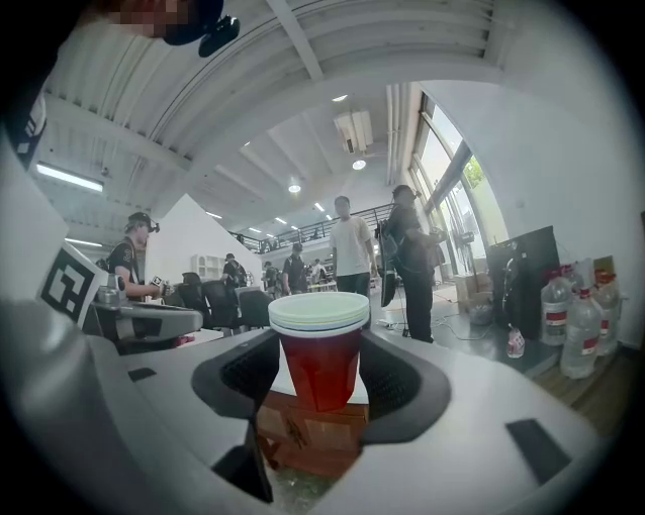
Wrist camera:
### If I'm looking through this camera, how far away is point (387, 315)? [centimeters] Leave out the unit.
256.6

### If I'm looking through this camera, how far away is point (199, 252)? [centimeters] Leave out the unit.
350.1

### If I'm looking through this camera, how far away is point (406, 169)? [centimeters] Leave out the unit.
486.8

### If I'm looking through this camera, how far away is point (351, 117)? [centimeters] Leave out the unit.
339.3

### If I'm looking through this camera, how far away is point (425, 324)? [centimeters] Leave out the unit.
112.7

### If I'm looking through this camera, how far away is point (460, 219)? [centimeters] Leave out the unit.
280.0

